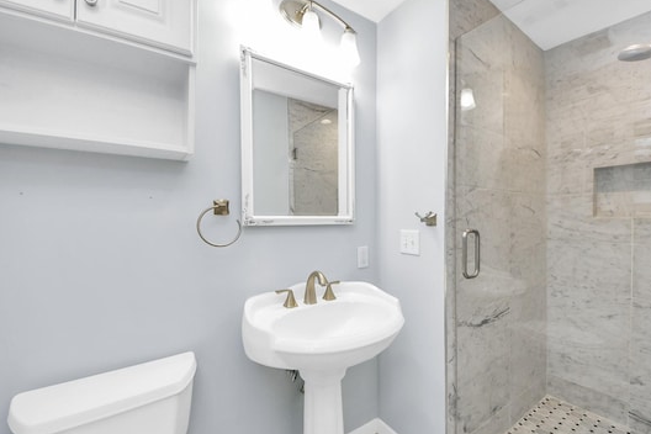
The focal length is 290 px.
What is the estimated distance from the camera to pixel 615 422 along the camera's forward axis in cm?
151

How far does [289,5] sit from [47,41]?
90 centimetres

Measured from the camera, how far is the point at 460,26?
1.33 metres

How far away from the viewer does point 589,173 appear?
1.56m

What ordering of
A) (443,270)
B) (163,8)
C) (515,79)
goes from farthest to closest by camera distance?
(515,79)
(443,270)
(163,8)

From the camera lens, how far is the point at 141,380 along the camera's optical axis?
917 millimetres

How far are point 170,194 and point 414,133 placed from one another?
1126 millimetres

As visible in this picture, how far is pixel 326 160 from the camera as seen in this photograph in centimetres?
144

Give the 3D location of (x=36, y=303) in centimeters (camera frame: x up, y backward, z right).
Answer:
(-26, -89, -87)

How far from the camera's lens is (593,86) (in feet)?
4.85

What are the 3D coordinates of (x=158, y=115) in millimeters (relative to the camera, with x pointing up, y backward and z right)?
(376, -1074, -613)

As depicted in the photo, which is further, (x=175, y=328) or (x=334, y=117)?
(x=334, y=117)

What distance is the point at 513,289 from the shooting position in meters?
1.59

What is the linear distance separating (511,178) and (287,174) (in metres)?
1.22

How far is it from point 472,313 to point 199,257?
129 cm

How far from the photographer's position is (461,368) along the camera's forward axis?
1.35 metres

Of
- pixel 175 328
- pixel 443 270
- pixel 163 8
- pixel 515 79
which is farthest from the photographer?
pixel 515 79

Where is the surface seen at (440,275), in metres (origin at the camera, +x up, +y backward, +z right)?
(-0.27, -1.31, 0.54)

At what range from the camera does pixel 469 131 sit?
4.50ft

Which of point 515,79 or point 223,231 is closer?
point 223,231

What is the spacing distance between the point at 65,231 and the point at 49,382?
0.46 m

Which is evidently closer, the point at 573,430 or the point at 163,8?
the point at 163,8

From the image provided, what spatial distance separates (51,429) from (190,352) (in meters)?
0.40
